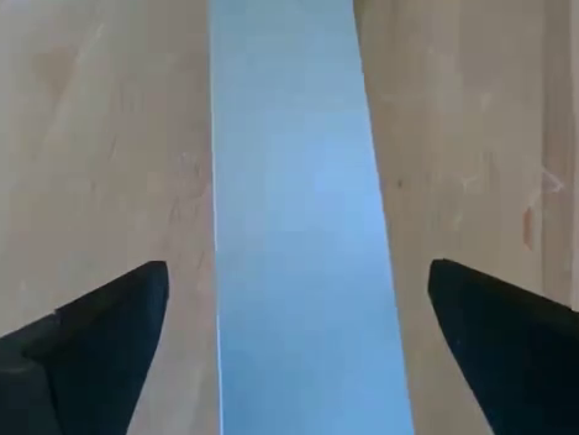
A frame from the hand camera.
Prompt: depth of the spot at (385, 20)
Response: around 20.2 cm

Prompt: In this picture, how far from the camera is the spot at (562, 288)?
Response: around 17.7 cm

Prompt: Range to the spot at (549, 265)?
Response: around 17.9 cm

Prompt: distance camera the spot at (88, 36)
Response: around 17.9 cm

